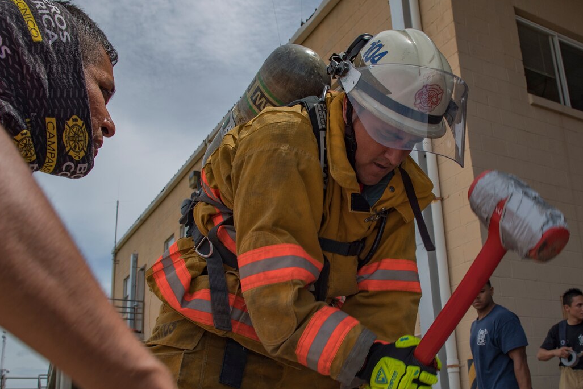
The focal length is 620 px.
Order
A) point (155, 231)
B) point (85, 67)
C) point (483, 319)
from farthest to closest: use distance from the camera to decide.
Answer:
point (155, 231), point (483, 319), point (85, 67)

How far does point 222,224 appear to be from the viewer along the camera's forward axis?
7.13 ft

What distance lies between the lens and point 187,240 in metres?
2.31

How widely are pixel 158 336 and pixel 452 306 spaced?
992 mm

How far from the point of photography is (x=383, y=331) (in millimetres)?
2240

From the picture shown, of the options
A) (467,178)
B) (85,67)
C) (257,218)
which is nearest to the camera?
(85,67)

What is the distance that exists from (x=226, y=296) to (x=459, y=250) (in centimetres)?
508

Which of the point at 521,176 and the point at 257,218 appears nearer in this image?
the point at 257,218

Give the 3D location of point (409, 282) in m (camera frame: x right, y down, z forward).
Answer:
(0.45, 0.33, 2.31)

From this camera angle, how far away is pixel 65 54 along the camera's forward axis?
56.5 inches

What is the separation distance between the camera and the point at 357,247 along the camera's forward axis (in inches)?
90.7

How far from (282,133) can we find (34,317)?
148 cm

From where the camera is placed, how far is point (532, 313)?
660 cm

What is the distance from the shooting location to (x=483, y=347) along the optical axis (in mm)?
5051

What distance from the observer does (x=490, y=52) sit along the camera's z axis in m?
7.56

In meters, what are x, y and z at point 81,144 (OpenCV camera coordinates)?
(-0.48, -0.11, 1.51)

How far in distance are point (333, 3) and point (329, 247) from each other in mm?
7797

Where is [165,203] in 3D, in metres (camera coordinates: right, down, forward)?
(-3.66, 0.29, 18.74)

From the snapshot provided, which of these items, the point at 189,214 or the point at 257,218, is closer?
the point at 257,218

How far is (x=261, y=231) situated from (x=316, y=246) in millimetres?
222

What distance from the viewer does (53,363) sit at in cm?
72

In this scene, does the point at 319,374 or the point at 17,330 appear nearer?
the point at 17,330

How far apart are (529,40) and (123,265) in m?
19.2
